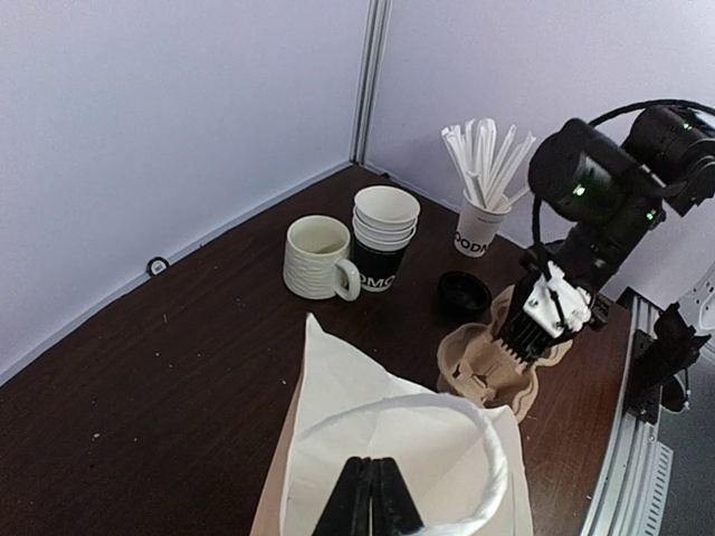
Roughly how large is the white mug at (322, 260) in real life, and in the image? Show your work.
Actual span ~ 12.1 cm
Edges: (320, 298), (325, 216)
Span in the image = sqrt((325 - 320)**2 + (298 - 216)**2) = 82 px
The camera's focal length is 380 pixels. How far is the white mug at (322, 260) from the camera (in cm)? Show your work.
Depth = focal length * actual span / span in the image = 380 * 12.1 / 82 = 56.1 cm
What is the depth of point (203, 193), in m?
0.591
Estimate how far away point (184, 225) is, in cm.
58.9
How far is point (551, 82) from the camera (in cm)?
56.4
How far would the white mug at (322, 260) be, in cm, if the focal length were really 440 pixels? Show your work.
Depth = focal length * actual span / span in the image = 440 * 12.1 / 82 = 64.9 cm
